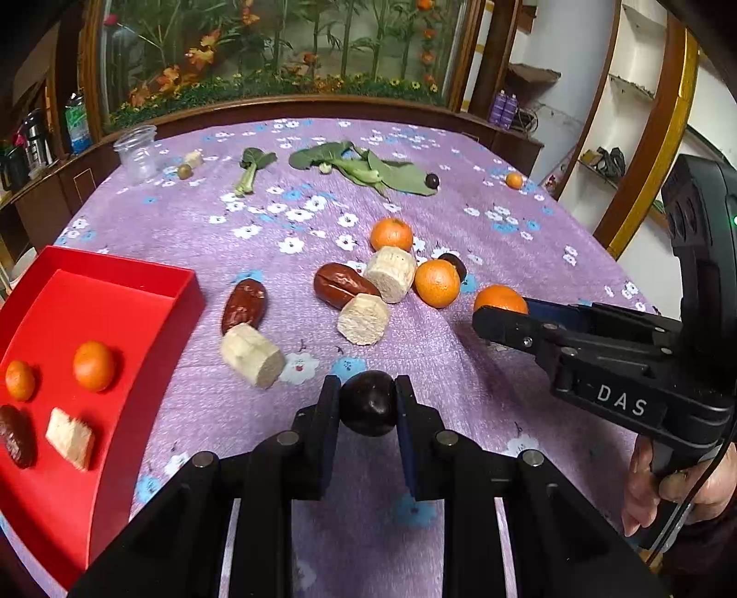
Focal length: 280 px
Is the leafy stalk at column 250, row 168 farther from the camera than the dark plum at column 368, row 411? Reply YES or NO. YES
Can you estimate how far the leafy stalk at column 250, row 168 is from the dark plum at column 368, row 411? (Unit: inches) 14
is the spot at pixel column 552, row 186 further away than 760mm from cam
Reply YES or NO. YES
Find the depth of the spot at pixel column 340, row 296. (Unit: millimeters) 181
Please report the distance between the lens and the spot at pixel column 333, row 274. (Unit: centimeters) 18
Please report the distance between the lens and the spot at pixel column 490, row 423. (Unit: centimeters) 15
